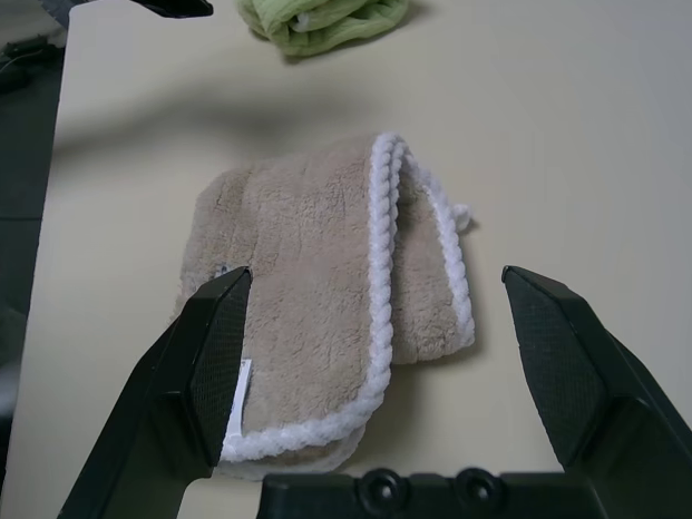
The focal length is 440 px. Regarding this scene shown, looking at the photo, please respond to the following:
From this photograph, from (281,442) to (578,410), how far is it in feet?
0.421

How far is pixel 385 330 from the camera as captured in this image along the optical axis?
195 mm

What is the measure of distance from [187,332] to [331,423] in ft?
0.339

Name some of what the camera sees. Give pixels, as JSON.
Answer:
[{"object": "lime green folded towel", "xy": [324, 15]}]

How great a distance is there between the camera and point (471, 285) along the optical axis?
25.6cm

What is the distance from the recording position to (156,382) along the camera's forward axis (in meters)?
0.080

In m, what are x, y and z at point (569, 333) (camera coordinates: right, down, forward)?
(0.045, 0.015, 0.088)

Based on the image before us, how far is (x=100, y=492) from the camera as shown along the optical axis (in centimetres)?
6.3

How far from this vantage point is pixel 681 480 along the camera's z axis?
65 millimetres

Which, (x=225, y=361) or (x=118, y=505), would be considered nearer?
(x=118, y=505)

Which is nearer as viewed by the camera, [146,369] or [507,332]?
[146,369]

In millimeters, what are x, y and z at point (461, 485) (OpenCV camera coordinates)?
(16, 30, 59)

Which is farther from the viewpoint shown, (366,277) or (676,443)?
(366,277)

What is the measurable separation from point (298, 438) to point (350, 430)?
0.85 inches

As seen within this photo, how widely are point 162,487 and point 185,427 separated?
0.035 feet

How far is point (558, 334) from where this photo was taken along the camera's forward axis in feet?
0.305

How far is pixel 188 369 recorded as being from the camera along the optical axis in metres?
0.082

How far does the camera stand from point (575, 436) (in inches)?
3.28
